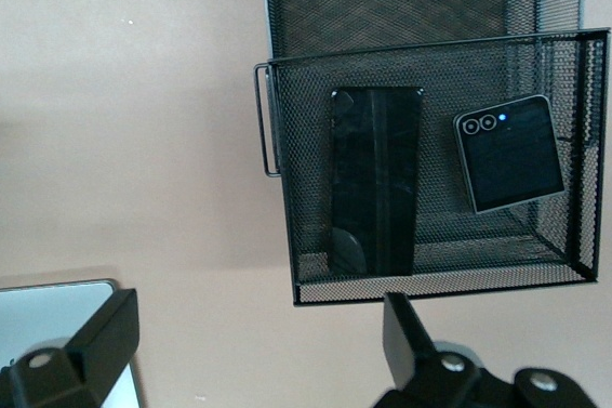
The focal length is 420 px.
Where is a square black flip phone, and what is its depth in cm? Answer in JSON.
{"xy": [509, 155], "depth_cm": 32.6}
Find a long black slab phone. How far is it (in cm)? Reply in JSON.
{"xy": [375, 182], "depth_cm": 33.2}
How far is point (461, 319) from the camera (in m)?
0.51
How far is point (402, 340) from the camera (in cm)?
12.1
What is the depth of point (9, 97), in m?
0.47
